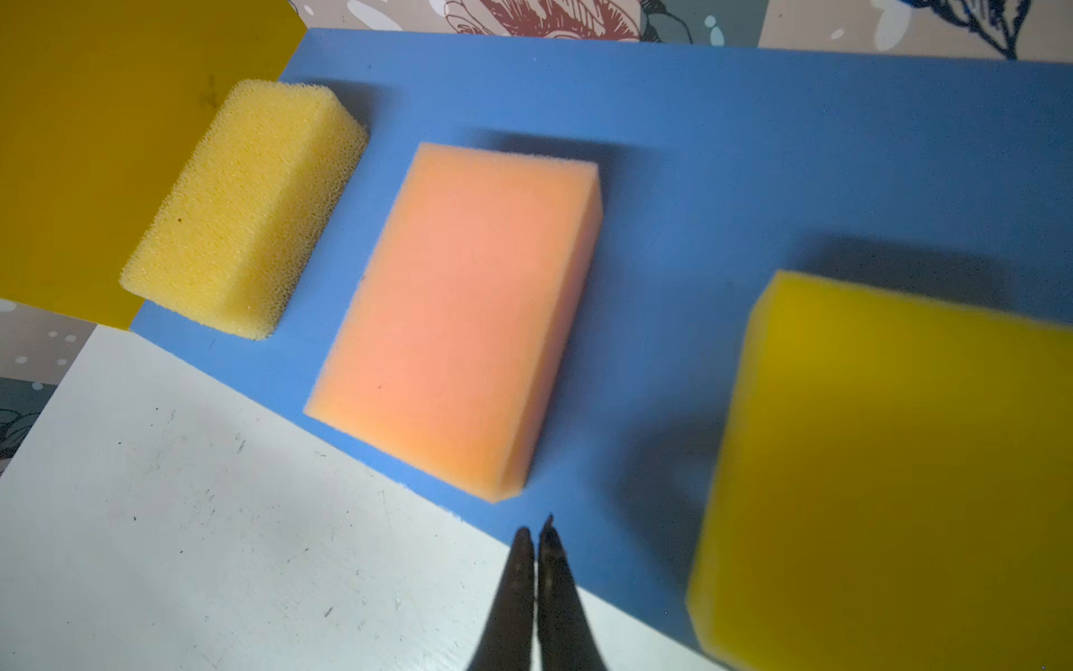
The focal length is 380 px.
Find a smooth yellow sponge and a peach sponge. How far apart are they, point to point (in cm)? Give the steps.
Smooth yellow sponge: pixel (889, 476), depth ~ 7.9 cm
Peach sponge: pixel (464, 313), depth ~ 11.7 cm
Difference in the image plane ~ 10.2 cm
Depth difference = 11.7 - 7.9 = 3.8 cm
Straight-line distance = sqrt(difference in the image plane**2 + depth difference**2) = sqrt(10.2**2 + 3.8**2) = 10.9 cm
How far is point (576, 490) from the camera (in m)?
0.123
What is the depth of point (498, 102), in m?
0.180
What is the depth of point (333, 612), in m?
0.274
